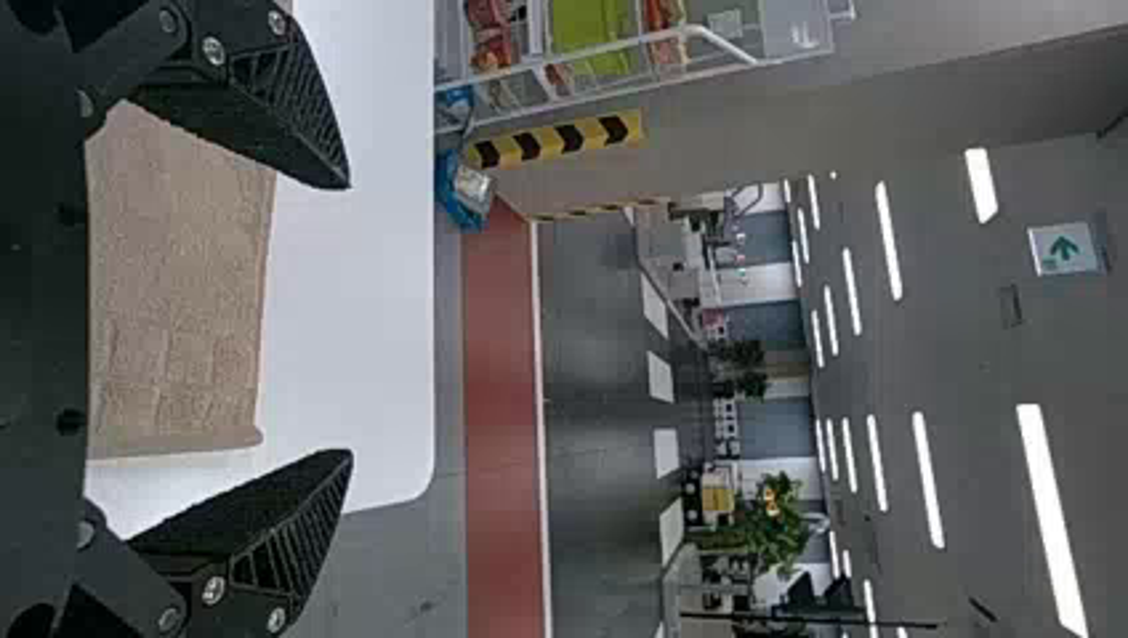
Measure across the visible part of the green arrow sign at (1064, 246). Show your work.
Real span ≈ 22.0 cm
Edges: (1063, 223), (1067, 271)
Span in pixels = sqrt((1067 - 1063)^2 + (271 - 223)^2) = 48 px
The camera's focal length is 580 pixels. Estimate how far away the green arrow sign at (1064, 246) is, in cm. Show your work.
Distance from the camera = focal length * real span / span in pixels = 580 * 22.0 / 48 = 265.8 cm
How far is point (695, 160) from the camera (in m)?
2.610
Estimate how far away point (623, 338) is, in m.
5.570
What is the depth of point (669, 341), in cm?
855.0
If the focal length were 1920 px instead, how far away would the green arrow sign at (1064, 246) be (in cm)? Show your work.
Distance from the camera = focal length * real span / span in pixels = 1920 * 22.0 / 48 = 880.0 cm
